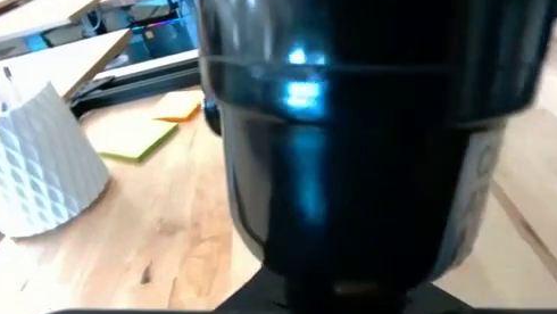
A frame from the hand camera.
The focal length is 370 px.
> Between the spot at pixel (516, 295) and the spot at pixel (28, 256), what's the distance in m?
Somewhere around 0.401 m.
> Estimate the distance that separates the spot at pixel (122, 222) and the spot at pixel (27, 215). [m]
Approximately 0.086 m.
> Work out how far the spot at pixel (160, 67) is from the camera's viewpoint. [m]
The depth is 0.643 m.
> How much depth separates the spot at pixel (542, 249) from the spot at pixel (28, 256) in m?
The spot at pixel (28, 256) is 0.114 m farther back.
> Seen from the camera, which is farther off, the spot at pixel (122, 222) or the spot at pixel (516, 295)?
the spot at pixel (122, 222)
